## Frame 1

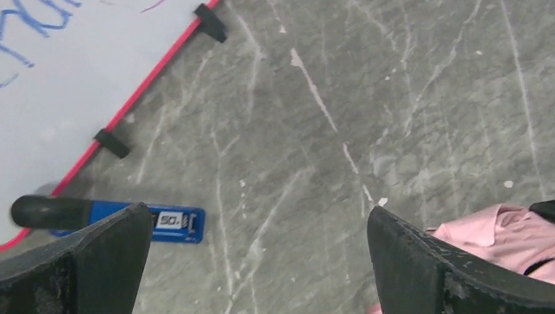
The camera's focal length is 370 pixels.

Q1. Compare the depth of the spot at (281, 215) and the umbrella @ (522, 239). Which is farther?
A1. spot at (281, 215)

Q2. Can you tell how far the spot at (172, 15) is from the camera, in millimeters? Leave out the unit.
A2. 354

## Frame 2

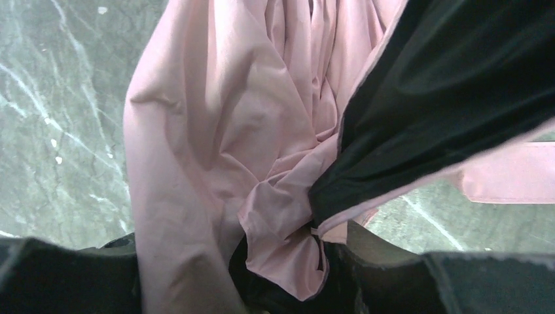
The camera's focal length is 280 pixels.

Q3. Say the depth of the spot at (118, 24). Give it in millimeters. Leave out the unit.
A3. 147

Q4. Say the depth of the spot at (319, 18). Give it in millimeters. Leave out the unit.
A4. 126

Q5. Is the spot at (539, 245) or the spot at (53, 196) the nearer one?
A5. spot at (539, 245)

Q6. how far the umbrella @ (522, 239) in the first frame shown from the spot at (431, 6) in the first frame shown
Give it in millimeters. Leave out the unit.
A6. 248

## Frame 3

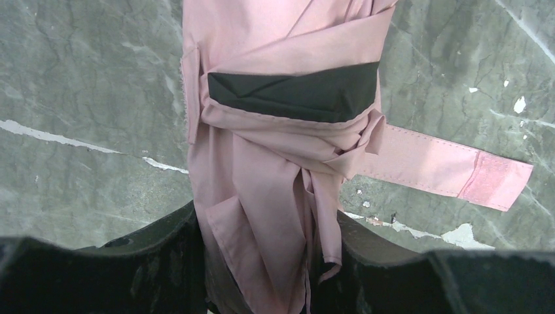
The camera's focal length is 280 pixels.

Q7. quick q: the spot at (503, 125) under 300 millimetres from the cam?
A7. Yes.

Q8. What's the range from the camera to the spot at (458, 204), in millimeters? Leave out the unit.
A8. 163

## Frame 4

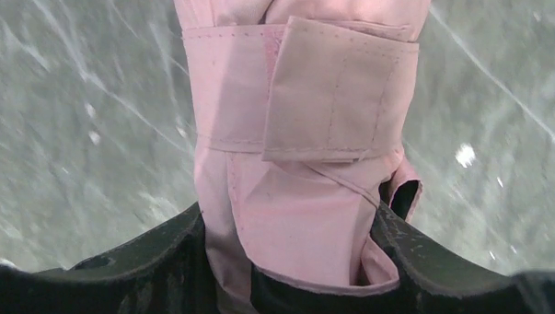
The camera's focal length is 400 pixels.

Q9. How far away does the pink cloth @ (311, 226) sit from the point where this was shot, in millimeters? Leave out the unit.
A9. 91

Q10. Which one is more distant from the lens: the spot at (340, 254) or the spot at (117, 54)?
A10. spot at (117, 54)

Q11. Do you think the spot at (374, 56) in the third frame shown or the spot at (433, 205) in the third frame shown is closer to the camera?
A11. spot at (374, 56) in the third frame shown

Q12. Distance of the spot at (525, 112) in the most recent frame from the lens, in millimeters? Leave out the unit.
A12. 140

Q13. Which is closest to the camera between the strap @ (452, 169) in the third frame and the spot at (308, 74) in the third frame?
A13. spot at (308, 74) in the third frame

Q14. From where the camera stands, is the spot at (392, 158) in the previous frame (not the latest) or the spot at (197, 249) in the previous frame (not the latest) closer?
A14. spot at (197, 249) in the previous frame (not the latest)

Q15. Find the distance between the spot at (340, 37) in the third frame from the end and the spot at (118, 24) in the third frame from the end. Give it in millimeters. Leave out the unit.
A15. 115

